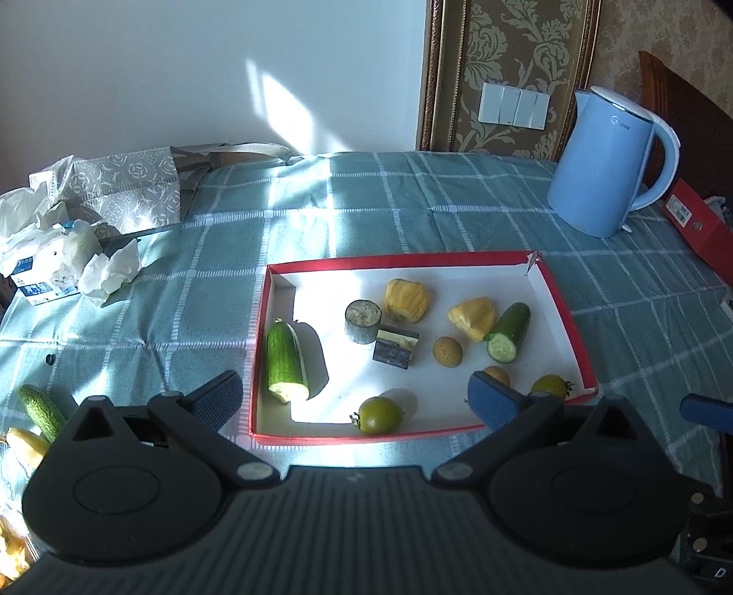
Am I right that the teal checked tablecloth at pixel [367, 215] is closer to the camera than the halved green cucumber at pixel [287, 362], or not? No.
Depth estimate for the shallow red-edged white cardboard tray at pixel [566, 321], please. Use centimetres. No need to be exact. About 31 centimetres from the camera.
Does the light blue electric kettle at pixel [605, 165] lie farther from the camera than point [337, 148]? No.
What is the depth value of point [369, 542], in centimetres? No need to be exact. Roughly 4 centimetres from the viewpoint.
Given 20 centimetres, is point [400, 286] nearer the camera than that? No.
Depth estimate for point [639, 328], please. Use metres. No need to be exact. Looks like 0.34 metres.
